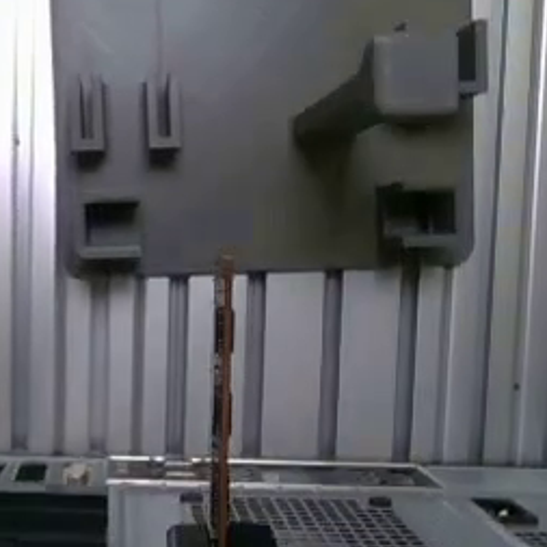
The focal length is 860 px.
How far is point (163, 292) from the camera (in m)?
0.430
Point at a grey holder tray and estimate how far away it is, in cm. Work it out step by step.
Location: (271, 44)
Edge pixels: (54, 49), (484, 34)
Apparent size = √((484 - 54)² + (49 - 34)²) = 430 px
Physical size ≈ 19.8 cm
Depth = focal length · physical size / apparent size = 860 · 19.8 / 430 = 39.6 cm
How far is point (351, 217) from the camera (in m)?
0.425
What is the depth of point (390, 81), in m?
0.283
